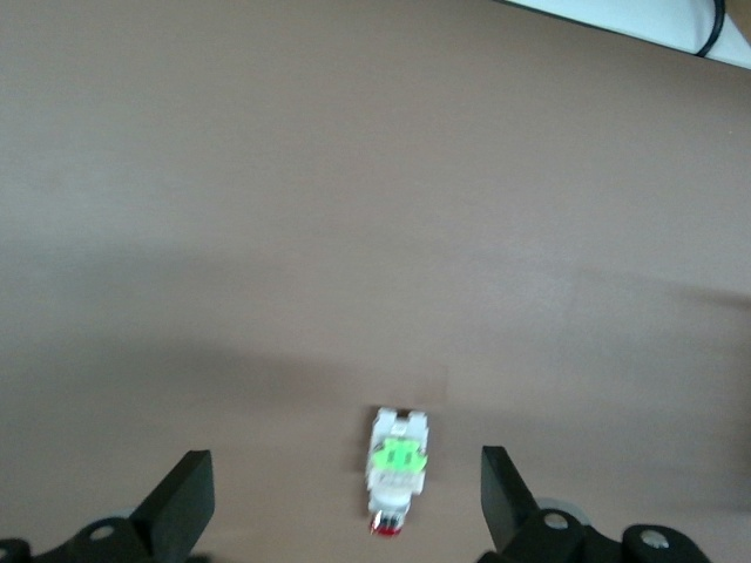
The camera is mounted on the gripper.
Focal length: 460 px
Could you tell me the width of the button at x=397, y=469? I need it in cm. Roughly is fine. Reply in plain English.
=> A grasp on the button at x=397, y=469 requires a jaw opening of about 4 cm.
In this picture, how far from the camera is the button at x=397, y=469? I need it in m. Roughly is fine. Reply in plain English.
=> In this image, the depth of the button at x=397, y=469 is roughly 0.31 m.
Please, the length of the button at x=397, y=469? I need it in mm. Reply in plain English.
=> The object referred to as the button at x=397, y=469 is roughly 81 mm long.
